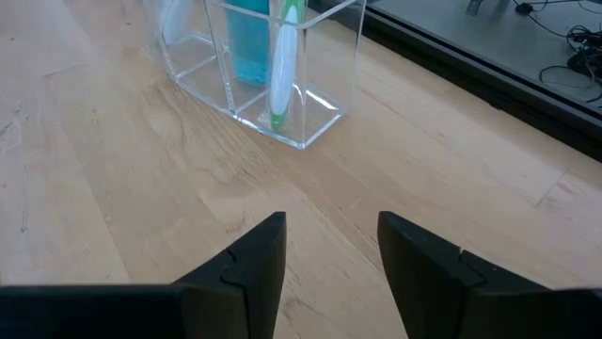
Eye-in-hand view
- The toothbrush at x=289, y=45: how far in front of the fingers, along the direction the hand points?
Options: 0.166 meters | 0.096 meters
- 0.096 meters
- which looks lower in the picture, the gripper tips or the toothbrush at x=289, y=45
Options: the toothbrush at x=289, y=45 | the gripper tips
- the gripper tips
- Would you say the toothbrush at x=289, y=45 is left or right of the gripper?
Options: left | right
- left
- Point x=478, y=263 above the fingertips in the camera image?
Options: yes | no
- no
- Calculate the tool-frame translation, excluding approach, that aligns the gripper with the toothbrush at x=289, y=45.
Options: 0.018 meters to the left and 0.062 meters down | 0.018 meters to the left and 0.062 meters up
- 0.018 meters to the left and 0.062 meters up
